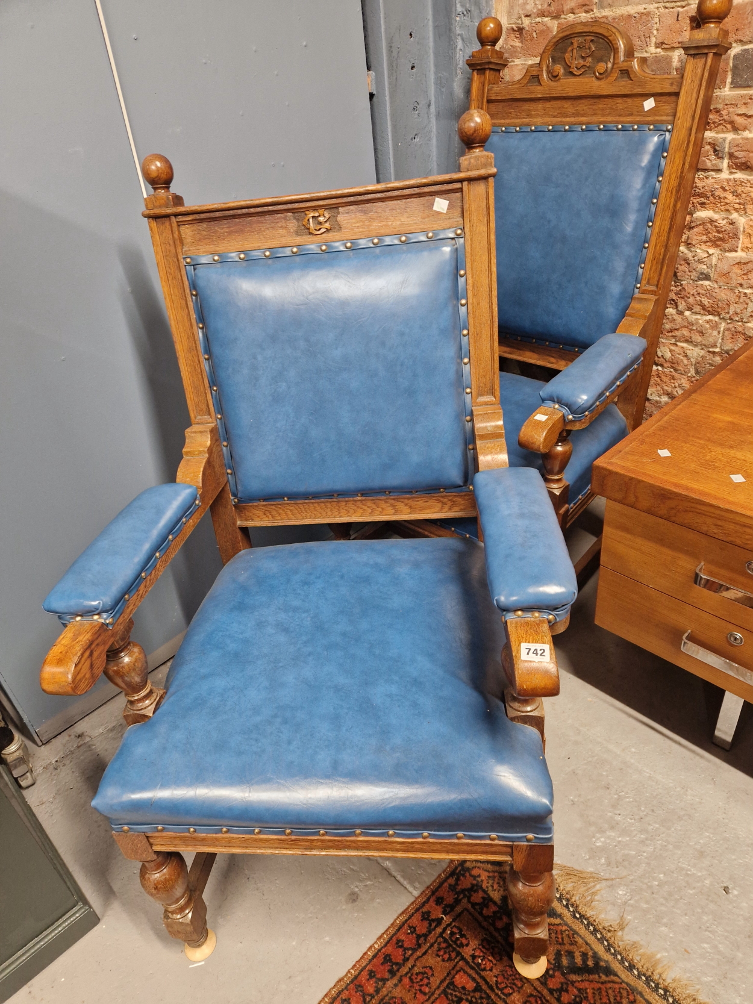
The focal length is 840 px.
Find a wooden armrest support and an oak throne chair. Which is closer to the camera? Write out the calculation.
Wooden armrest support: at (96, 636), depth: about 105.2 cm
Oak throne chair: at (331, 621), depth: about 125.6 cm
Depths: 105.2 < 125.6
Closer to the camera: wooden armrest support
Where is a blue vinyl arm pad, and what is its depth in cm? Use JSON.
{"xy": [123, 555], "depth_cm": 112.0}
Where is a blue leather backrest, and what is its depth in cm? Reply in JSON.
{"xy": [338, 364], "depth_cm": 132.6}
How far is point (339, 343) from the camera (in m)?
1.315
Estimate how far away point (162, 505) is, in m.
1.222
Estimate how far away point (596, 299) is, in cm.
178.6
